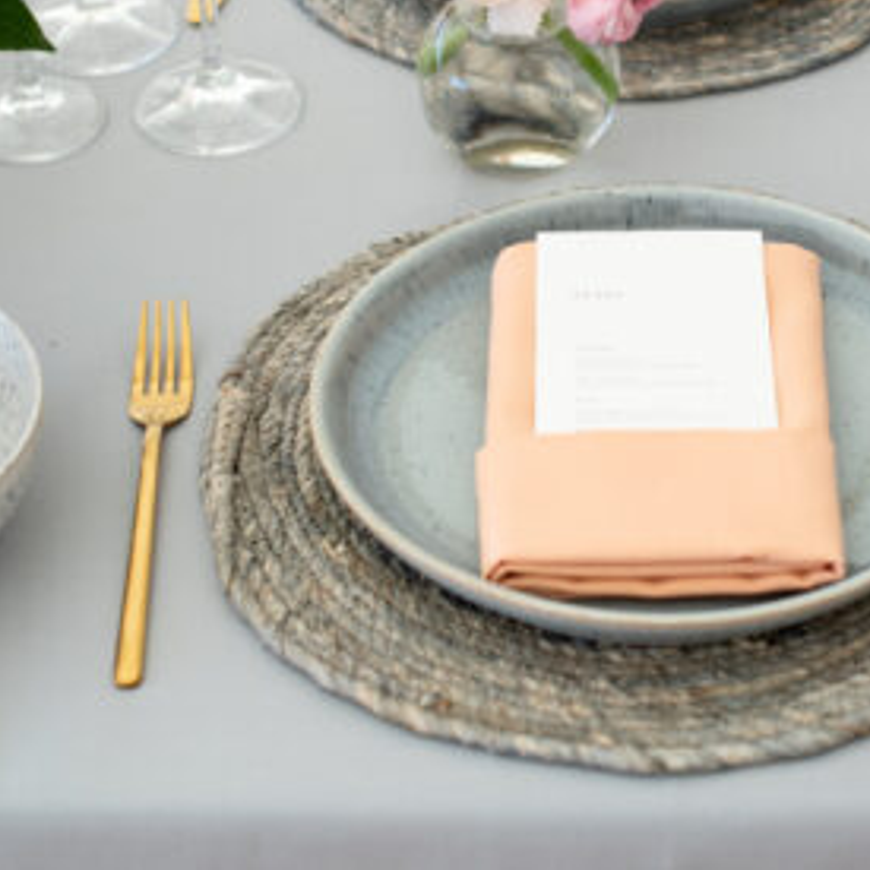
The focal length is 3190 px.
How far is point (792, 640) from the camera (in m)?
1.153
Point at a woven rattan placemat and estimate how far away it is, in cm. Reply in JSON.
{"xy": [593, 681], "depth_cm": 113.6}
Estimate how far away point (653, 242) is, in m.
1.291
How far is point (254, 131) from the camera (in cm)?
140.4
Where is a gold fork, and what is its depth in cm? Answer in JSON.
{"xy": [153, 419], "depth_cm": 124.5}
